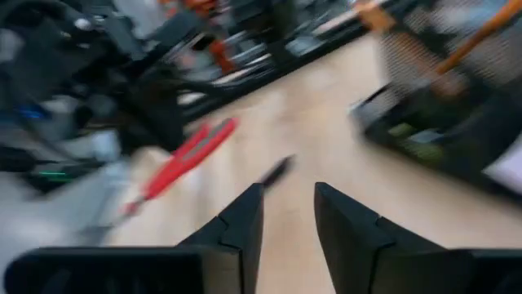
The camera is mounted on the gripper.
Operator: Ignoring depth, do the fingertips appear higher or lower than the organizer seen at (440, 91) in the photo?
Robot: lower
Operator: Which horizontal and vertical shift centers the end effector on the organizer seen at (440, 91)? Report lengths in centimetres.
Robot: right 14.4, up 2.3
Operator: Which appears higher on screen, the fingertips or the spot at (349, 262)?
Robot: the fingertips
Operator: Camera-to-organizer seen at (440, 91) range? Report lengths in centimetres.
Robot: 22.7
